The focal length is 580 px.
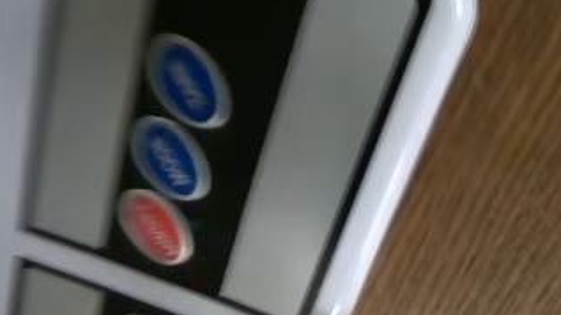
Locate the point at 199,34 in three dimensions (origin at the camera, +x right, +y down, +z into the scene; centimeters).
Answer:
(-1.2, -1.9, 9.2)

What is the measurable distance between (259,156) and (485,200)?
4.2 centimetres

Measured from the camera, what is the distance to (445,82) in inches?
3.37

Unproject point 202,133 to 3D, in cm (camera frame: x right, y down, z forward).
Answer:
(-1.2, -0.4, 9.8)

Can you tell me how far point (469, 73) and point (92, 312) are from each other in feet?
0.279

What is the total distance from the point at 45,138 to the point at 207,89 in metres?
0.032

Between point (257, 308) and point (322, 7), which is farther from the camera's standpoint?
point (257, 308)

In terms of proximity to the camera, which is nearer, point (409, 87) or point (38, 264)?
point (409, 87)

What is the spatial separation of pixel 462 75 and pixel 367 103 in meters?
0.020

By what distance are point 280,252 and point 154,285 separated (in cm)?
2.7

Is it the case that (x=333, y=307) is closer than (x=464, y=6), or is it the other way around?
(x=464, y=6)

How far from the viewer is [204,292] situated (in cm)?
11.0

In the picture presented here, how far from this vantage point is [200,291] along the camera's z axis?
0.362ft

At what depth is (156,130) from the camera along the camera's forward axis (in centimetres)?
10.1

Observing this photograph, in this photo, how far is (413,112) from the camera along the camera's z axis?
0.087 metres

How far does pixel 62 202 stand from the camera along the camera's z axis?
111 millimetres

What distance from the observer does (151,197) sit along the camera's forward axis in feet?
0.347

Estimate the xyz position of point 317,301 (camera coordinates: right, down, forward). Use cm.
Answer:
(0.7, 2.6, 10.4)

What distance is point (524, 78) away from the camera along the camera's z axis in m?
0.092

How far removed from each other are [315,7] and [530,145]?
4.4cm

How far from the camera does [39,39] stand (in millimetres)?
100
